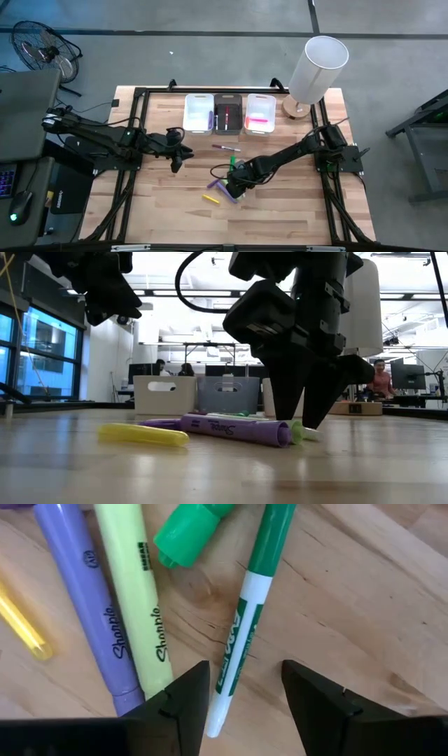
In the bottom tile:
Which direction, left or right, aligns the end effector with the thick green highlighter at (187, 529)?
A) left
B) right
A)
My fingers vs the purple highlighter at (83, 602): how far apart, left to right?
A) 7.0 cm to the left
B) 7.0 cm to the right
A)
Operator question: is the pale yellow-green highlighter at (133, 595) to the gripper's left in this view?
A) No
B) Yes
B)
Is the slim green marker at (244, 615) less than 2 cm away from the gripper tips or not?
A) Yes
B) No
B)
